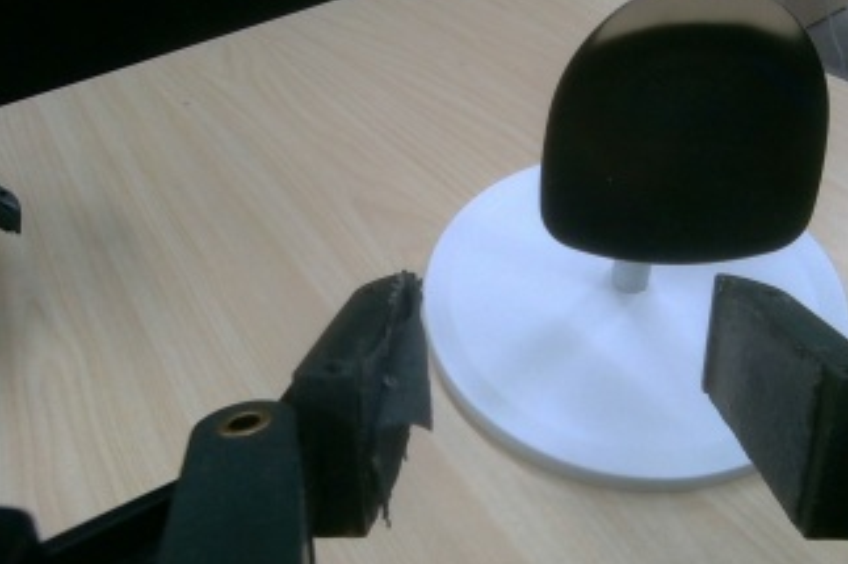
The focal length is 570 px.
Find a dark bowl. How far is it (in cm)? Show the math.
Pixel: (683, 140)
Edges: (550, 112), (828, 112)
Span in the image = 828 − 550 = 278 px
Actual span ≈ 7.3 cm
Distance from the camera = focal length × actual span ÷ span in the image = 570 × 7.3 ÷ 278 = 15.0 cm
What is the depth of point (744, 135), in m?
0.149
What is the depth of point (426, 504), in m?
0.228
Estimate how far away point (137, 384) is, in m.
0.269
